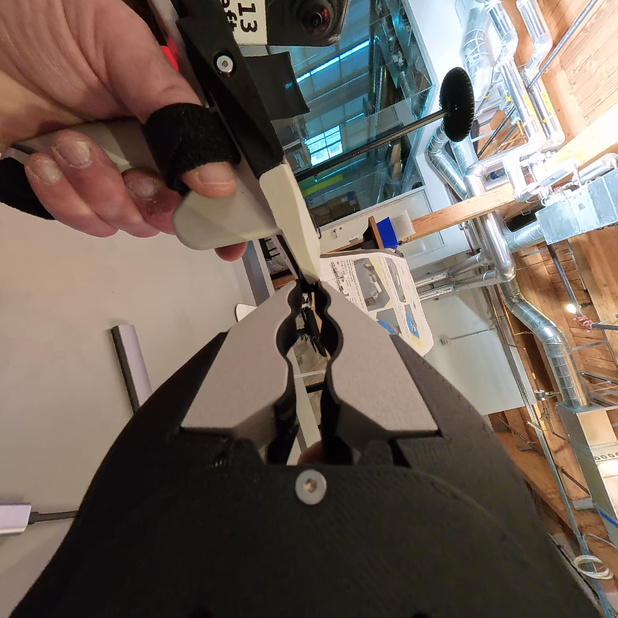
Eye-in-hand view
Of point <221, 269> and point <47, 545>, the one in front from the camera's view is point <47, 545>.
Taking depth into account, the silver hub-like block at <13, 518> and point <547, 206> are 318.0cm apart.
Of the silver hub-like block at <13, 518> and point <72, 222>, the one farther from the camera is the silver hub-like block at <13, 518>.
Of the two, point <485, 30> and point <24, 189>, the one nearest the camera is point <24, 189>.
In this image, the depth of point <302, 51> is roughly 463.4cm.
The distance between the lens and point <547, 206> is 221.0cm.
